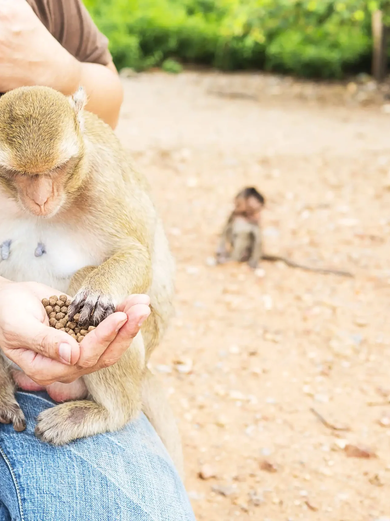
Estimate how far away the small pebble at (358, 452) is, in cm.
286.3
